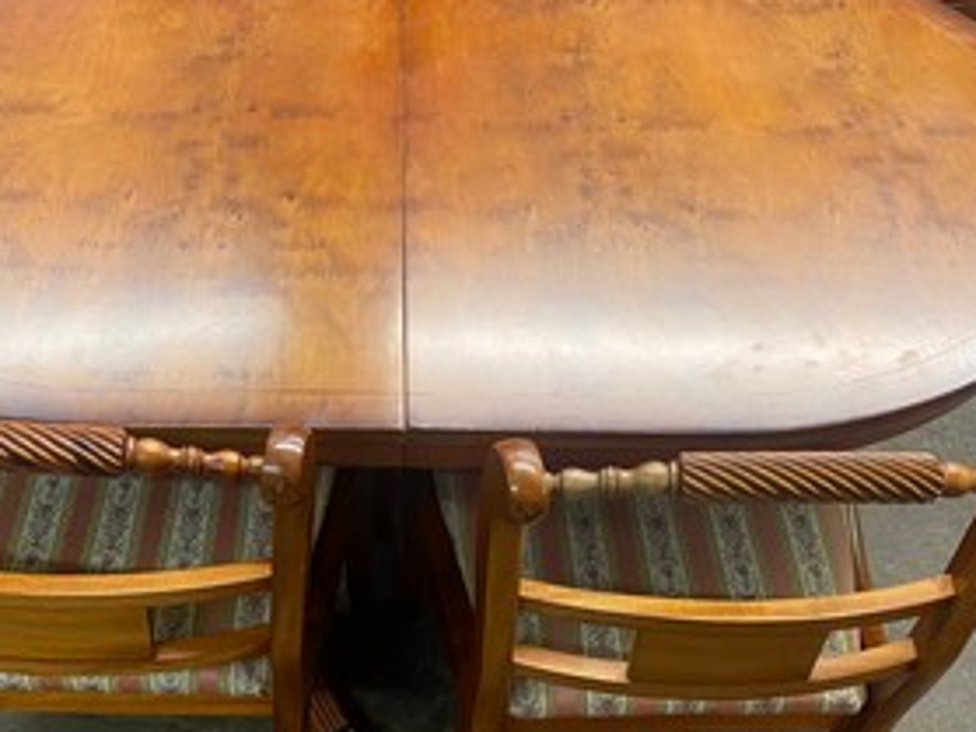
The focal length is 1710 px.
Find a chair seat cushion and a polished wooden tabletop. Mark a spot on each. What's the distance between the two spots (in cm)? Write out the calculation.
Chair seat cushion: pixel (666, 572), depth ≈ 168.6 cm
Polished wooden tabletop: pixel (400, 187), depth ≈ 165.6 cm
Difference in the image plane ≈ 45.7 cm
Depth difference = 168.6 - 165.6 = 3.0 cm
Distance = √(difference in the image plane² + depth difference²) = √(45.7² + 3.0²) = 45.8 cm
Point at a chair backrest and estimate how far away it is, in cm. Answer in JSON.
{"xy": [764, 632], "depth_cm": 139.4}
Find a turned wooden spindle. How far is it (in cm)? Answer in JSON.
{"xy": [1, 446], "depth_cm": 131.7}
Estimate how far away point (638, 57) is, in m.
1.838
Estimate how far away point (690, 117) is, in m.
1.754
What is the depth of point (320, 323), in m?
1.521
